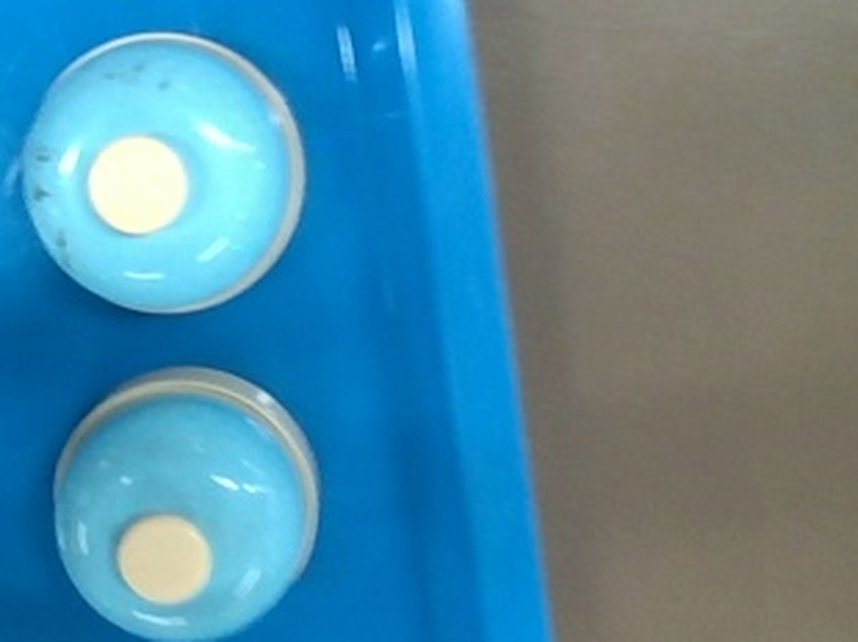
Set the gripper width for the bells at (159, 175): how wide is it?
0.061 m
